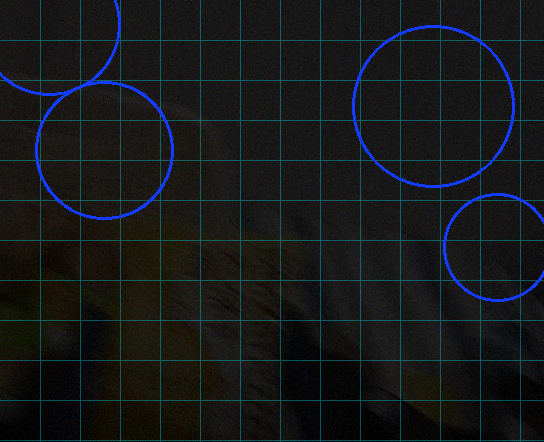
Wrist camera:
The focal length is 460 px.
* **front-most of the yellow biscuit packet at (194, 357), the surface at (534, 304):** the yellow biscuit packet at (194, 357)
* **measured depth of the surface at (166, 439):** 9.3 cm
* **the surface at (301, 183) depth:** 45.0 cm
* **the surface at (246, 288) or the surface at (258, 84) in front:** the surface at (246, 288)
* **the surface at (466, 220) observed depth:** 55.4 cm
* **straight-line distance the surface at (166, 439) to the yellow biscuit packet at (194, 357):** 2.0 cm
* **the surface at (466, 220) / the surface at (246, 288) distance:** 51.1 cm
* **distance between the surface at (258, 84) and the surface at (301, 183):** 11.6 cm
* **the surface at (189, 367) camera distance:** 10.0 cm
